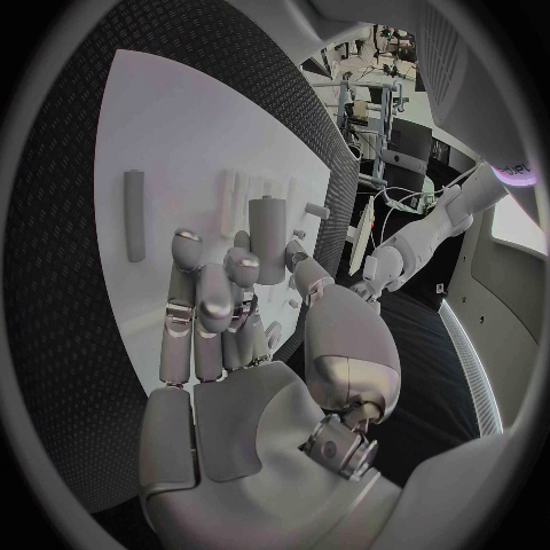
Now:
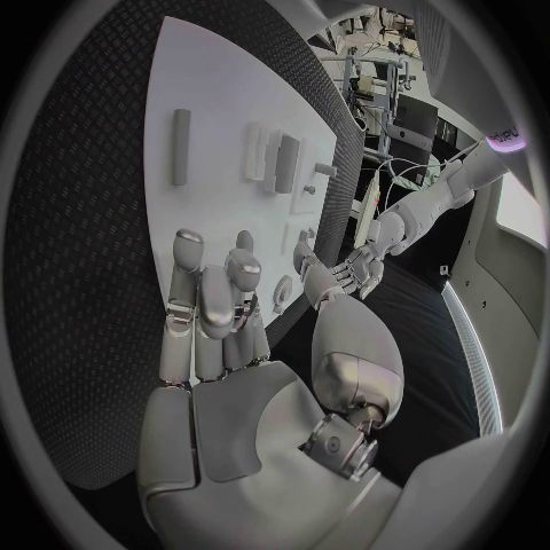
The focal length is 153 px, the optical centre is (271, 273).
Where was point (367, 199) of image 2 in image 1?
[361, 226]
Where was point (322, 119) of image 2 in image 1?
[314, 153]
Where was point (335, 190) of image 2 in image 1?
[328, 226]
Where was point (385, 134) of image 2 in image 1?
[379, 159]
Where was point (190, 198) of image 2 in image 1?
[154, 269]
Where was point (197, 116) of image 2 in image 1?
[156, 171]
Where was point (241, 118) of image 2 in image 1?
[212, 166]
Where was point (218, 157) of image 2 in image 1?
[184, 218]
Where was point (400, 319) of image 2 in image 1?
[397, 343]
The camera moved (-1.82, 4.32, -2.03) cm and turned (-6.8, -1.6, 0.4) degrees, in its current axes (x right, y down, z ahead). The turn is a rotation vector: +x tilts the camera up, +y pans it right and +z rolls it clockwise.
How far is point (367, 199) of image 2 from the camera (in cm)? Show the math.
Same point in image 1: (361, 226)
Lens distortion: too large to triangulate
Estimated depth ≈ 104.6 cm
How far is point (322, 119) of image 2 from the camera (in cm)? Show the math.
Same point in image 1: (314, 153)
Lens distortion: too large to triangulate
Estimated depth ≈ 23.8 cm
